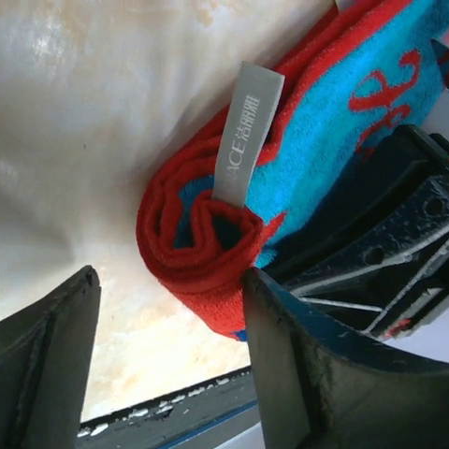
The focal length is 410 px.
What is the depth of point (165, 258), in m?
0.146
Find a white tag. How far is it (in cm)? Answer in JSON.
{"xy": [260, 83], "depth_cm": 12.2}
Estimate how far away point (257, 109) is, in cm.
12.6
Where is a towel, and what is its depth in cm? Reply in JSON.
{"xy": [359, 69], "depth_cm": 16.6}
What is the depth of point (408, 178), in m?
0.183
